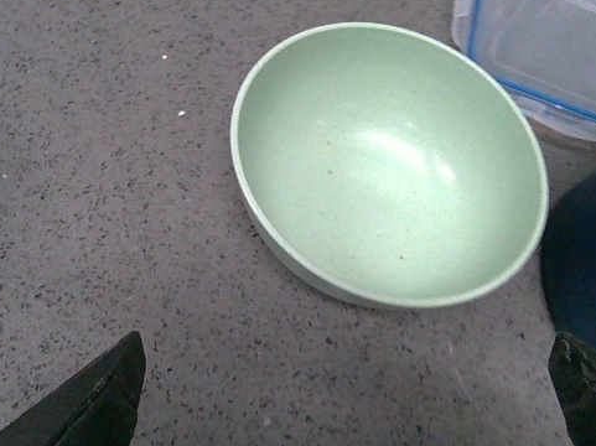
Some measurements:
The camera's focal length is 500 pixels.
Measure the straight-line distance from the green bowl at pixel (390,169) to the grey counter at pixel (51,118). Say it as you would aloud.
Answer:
seventeen centimetres
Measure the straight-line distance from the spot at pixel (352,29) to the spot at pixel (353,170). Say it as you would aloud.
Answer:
seven centimetres
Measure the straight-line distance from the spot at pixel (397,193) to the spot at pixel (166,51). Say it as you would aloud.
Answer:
fifteen centimetres
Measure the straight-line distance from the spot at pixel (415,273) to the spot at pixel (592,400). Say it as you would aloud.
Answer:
fifteen centimetres
